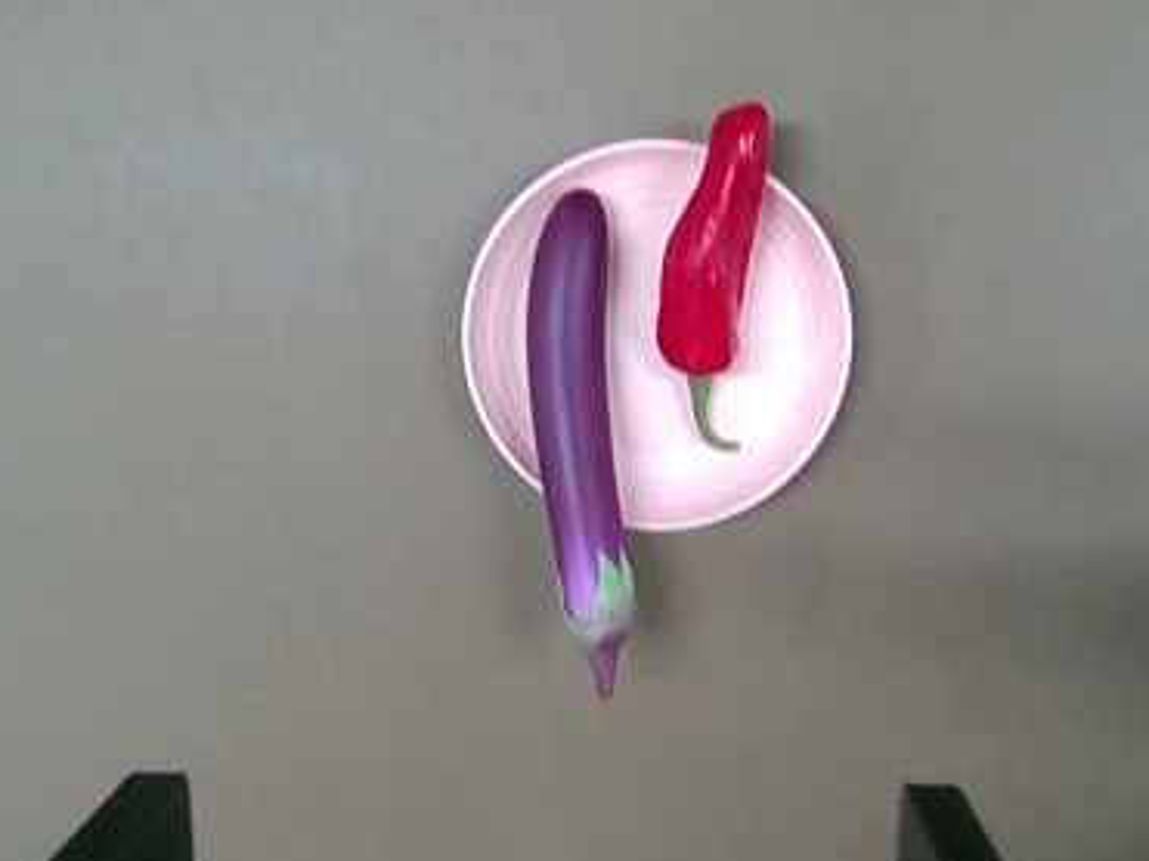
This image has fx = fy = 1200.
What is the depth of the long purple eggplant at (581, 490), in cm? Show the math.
Actual size ≈ 24.3 cm
Endpoints: (559, 200), (596, 688)
Size in pixels = √((596 - 559)² + (688 - 200)²) = 489 px
Depth = focal length · actual size / size in pixels = 1200 · 24.3 / 489 = 59.6 cm
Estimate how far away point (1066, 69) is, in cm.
61.2
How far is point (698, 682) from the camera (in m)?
0.657
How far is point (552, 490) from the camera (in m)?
0.598
